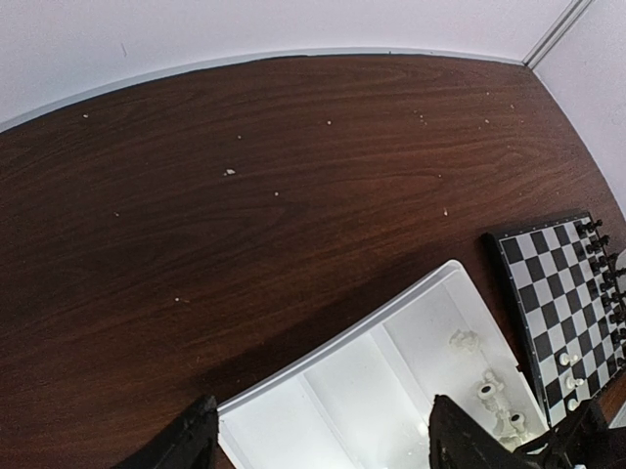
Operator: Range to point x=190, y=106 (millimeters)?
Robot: 351 millimeters
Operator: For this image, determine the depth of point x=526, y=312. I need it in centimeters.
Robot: 33.5 centimeters
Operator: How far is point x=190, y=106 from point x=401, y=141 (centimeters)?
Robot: 26.7 centimeters
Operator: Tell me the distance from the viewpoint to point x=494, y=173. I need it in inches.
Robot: 16.8 inches
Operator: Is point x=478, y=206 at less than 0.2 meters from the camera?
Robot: no
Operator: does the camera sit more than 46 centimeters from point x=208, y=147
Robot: no
